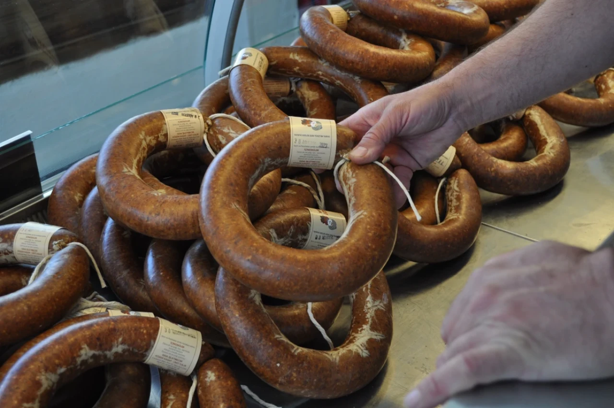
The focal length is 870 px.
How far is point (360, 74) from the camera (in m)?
0.951
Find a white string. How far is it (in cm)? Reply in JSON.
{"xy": [391, 175], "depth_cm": 77.4}
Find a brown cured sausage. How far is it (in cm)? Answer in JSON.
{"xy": [287, 261], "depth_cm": 68.8}
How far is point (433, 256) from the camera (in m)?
0.908
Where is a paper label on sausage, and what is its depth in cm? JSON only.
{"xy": [175, 348], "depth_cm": 74.9}
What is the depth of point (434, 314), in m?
0.884
